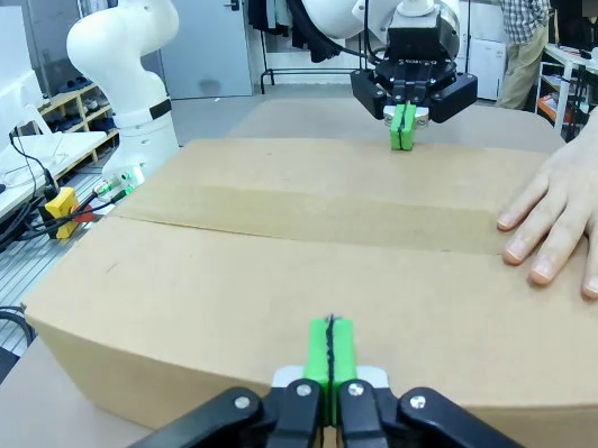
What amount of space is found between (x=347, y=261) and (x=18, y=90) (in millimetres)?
1103

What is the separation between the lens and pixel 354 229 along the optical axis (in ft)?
0.786

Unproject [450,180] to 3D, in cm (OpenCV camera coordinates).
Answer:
(11.1, -3.3, 28.1)

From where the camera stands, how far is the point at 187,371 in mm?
166

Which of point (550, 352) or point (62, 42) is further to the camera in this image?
point (62, 42)

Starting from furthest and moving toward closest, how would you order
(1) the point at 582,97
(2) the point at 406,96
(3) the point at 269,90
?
(3) the point at 269,90, (1) the point at 582,97, (2) the point at 406,96

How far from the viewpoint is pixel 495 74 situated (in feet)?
10.747

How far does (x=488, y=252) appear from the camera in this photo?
0.210m

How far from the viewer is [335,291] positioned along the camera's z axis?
19.6 cm

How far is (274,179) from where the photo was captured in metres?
0.303

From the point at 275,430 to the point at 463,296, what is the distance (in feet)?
0.405

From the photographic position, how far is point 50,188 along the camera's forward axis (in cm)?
68.3

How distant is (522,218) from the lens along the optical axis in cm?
22.3

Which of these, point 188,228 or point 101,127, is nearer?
point 188,228

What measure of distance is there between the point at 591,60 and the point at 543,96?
62.3cm

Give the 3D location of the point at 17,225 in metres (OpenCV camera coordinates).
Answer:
(-0.561, 0.000, 0.664)

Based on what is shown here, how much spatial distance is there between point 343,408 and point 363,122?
2.038 ft
